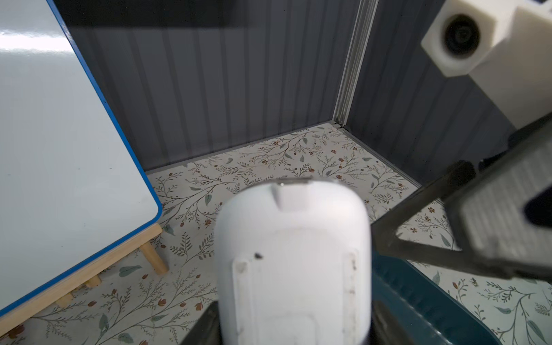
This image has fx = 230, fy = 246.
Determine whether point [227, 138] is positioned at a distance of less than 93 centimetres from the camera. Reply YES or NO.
YES.

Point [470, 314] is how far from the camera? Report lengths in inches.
11.4 inches.

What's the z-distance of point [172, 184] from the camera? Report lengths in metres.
0.541 metres.

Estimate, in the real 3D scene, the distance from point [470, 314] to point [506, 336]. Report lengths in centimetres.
11.7 centimetres.

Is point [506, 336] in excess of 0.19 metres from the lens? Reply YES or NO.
YES.

